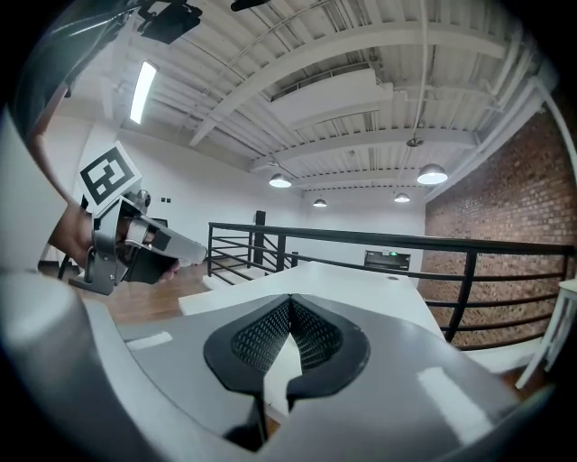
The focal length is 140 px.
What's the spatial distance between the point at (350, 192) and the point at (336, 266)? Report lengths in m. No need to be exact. 5.5 meters.
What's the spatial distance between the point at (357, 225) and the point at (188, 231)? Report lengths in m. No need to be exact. 5.8 meters.
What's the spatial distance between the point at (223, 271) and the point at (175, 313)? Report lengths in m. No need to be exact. 1.2 meters.
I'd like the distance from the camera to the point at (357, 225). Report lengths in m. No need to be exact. 5.3 meters.
